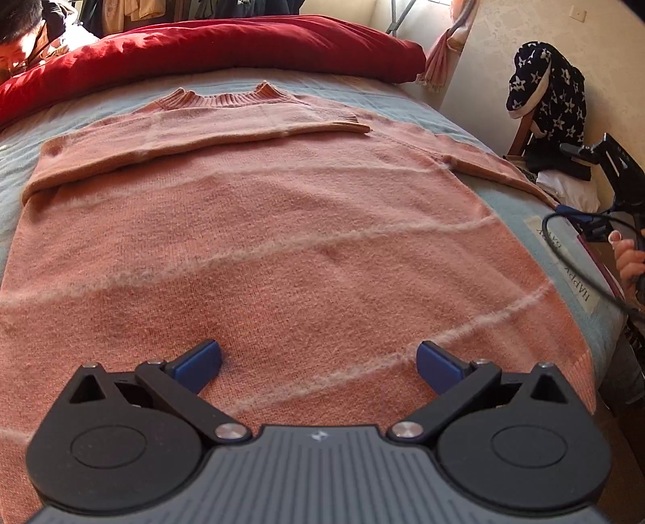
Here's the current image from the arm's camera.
Prompt: Not the pixel distance, the real one: how far is the point at [378, 254] from the point at [327, 41]? Tell me briefly.
Response: roughly 69.2 centimetres

Prompt: Not the pixel distance, the real one: how far is the point at [465, 87] from the point at [90, 227]? Tell me briefly.
Response: roughly 197.3 centimetres

Prompt: Not the pixel distance, the real one: how far is the point at [108, 188] from the point at [277, 263]? Tell me briefly.
Response: roughly 16.6 centimetres

Prompt: Which is farther from the spot the photo was taken from, the point at [499, 386] or the point at [277, 263]? Answer in a sentence.
Response: The point at [277, 263] is the farther one.

Prompt: What distance separates the point at [90, 227] from the camera? Answer in a sentence.
Response: It's about 17.3 centimetres away.

Prompt: Find which of the point at [327, 41] and the point at [378, 254] lies farther from the camera. Answer in a sentence.
Response: The point at [327, 41] is farther.

Prompt: From where the camera sits, does the point at [108, 188] lie nearer than the point at [465, 87]? Answer yes or no.
Response: yes

